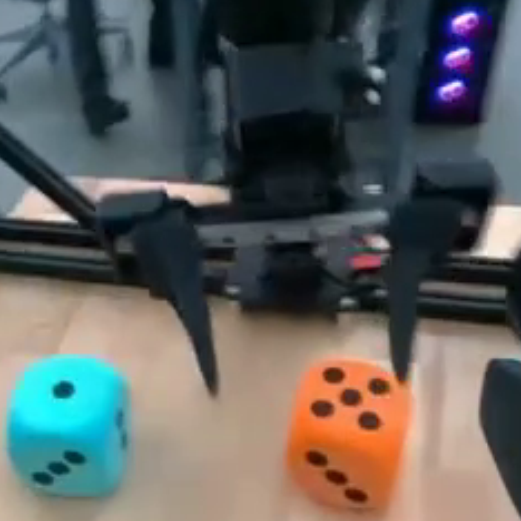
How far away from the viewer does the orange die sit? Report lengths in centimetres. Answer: approx. 49.1 cm
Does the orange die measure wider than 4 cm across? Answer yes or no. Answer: yes
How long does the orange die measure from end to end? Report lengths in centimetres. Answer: approx. 11.0 cm
